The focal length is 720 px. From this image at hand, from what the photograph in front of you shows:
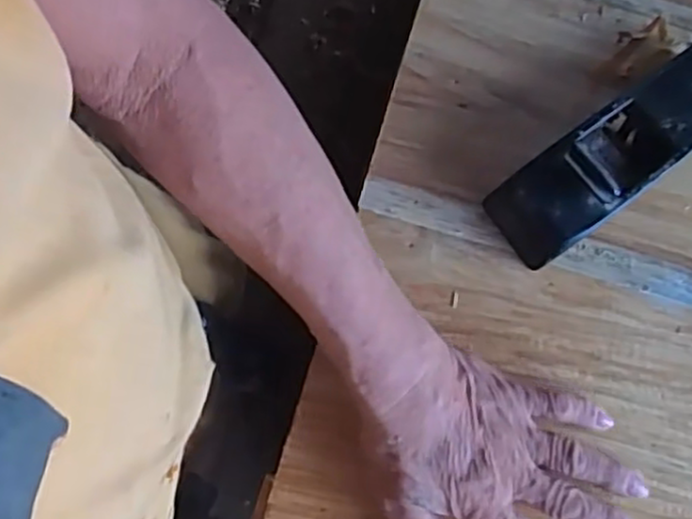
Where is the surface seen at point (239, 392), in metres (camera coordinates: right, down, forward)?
(-0.184, 0.227, 1.256)

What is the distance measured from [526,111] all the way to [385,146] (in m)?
0.11

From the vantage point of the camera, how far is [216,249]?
563 mm

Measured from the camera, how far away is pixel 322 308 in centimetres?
40.1

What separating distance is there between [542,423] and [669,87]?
0.810 feet

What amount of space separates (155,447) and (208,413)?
963 millimetres

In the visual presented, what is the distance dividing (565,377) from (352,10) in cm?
116.7

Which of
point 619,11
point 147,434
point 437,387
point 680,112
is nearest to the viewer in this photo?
point 147,434

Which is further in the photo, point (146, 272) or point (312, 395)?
point (312, 395)

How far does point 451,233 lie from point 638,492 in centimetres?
20.1

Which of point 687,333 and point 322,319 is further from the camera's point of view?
point 687,333

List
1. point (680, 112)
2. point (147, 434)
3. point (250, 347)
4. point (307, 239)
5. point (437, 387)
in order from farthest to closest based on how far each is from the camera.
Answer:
1. point (250, 347)
2. point (680, 112)
3. point (437, 387)
4. point (307, 239)
5. point (147, 434)

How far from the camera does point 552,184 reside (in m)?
0.47

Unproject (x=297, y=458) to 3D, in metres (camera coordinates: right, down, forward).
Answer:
(-0.031, 0.127, 0.470)

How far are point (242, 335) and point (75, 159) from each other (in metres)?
0.96

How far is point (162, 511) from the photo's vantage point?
36.4 centimetres

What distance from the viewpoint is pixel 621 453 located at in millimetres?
479

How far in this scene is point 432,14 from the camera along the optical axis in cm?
53.9

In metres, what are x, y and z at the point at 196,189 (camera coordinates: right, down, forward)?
(-0.078, -0.037, 0.373)

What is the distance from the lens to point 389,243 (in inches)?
19.78

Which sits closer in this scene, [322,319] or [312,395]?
[322,319]

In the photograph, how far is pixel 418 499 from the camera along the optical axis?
1.425 feet

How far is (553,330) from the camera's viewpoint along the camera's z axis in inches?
19.48
